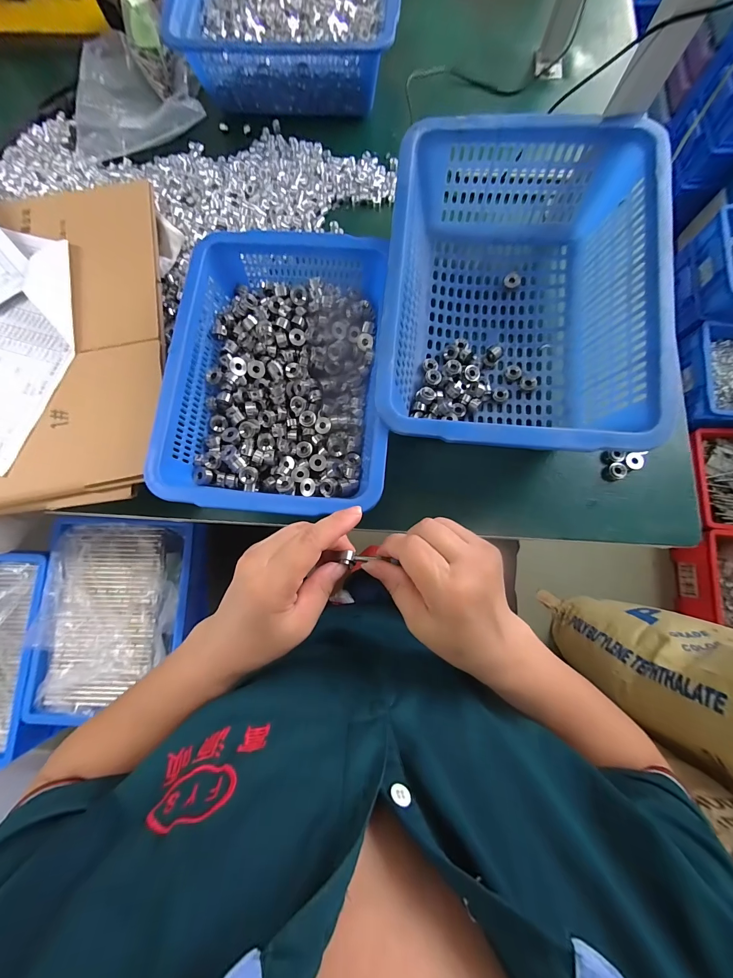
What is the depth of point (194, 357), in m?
0.36
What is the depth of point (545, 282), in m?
0.33
